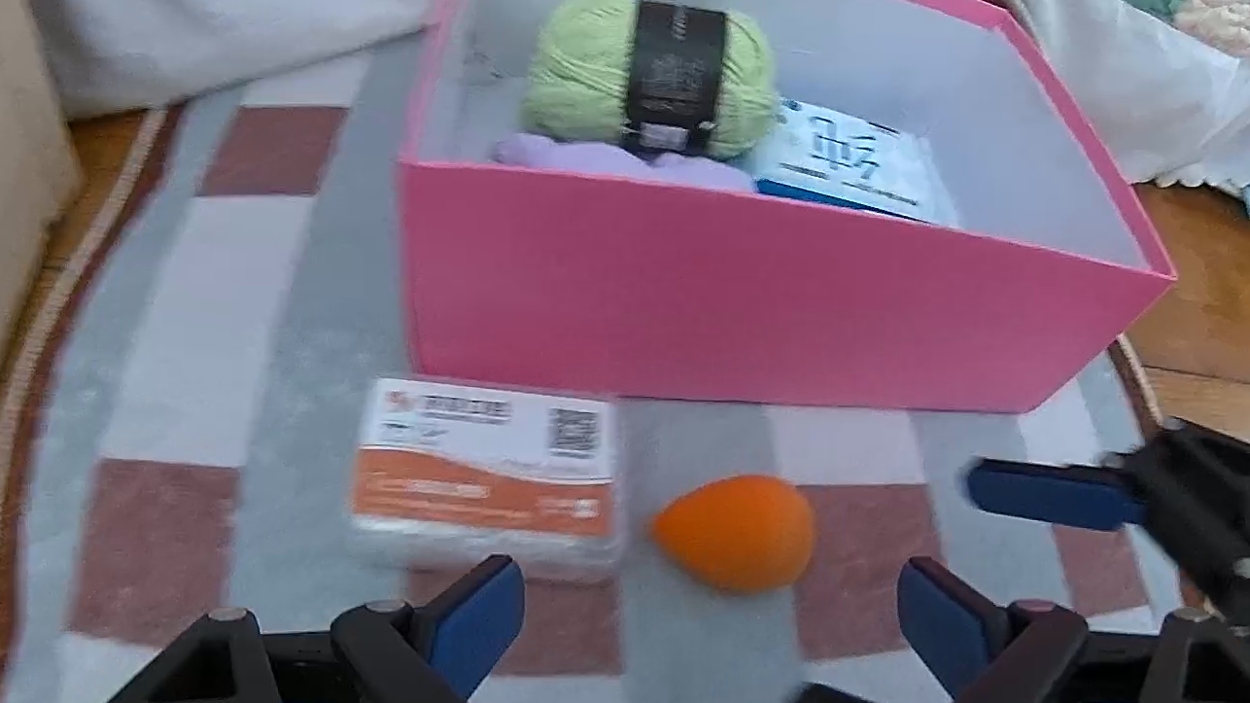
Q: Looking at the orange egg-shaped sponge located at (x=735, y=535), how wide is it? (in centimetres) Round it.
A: 5 cm.
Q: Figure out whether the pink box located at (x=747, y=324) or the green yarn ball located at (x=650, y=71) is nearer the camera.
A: The pink box.
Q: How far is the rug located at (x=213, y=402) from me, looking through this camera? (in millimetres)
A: 229 mm.
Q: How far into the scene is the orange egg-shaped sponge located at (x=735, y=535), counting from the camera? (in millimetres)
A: 235 mm.
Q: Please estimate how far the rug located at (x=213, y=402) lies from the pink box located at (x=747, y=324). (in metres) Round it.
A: 0.20 m.
